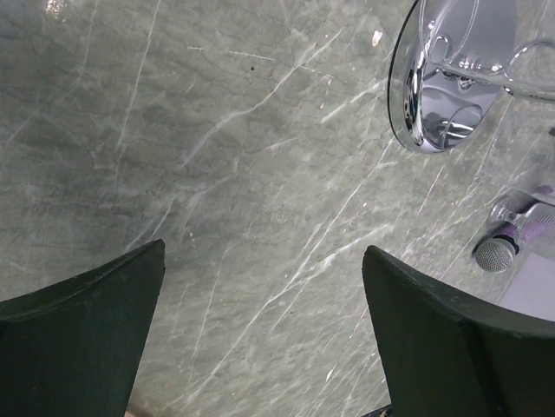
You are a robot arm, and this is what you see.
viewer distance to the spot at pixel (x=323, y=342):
0.369 m.
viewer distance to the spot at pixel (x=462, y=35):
0.253 m.
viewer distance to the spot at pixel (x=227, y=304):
0.255 m.
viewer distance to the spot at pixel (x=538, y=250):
0.473 m.
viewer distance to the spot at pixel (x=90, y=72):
0.145 m.
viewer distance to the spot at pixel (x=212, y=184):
0.204 m.
